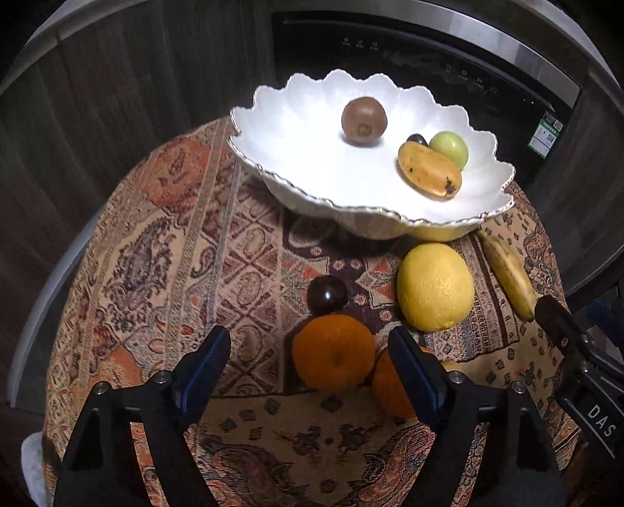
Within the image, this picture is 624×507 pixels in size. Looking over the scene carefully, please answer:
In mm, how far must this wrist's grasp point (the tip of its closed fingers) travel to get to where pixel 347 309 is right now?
47

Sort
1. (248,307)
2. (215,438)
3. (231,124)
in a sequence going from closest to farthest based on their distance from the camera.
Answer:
(215,438)
(248,307)
(231,124)

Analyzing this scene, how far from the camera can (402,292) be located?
0.148 meters

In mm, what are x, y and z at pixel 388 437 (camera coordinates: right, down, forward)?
(52, 113, 121)

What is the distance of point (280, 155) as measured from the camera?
0.231 m

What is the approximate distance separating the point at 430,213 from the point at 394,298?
94mm

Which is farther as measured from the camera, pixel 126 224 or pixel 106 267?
pixel 126 224

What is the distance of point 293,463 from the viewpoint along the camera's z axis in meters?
0.113

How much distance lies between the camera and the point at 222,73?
1.171 ft

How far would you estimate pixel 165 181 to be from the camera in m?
0.240

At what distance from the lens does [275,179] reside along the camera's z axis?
0.133 m

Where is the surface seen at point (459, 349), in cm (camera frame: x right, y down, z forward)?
(11.5, 6.4, 14.8)

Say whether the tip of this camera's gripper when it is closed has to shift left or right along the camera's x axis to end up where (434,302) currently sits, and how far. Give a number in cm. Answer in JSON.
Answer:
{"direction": "right", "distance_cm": 7.4}

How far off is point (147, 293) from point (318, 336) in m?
0.150

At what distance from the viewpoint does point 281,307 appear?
0.554 ft

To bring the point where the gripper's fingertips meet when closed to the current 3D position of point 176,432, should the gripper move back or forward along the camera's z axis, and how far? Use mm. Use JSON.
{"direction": "back", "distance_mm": 82}

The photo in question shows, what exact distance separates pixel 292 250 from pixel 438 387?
14.9 cm

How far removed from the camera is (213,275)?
0.180 m

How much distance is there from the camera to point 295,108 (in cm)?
25.1

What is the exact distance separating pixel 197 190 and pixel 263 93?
136 millimetres

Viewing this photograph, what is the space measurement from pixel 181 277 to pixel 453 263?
0.662 ft

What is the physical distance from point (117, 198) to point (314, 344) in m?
0.307

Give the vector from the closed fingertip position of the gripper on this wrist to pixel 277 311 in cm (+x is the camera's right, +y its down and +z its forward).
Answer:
(-2.2, -0.2, 3.6)

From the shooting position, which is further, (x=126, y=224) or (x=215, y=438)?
(x=126, y=224)

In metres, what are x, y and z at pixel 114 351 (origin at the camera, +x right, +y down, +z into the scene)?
(-0.163, 0.072, 0.141)

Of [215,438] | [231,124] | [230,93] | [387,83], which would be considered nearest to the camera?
[215,438]

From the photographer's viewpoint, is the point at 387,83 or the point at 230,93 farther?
the point at 230,93
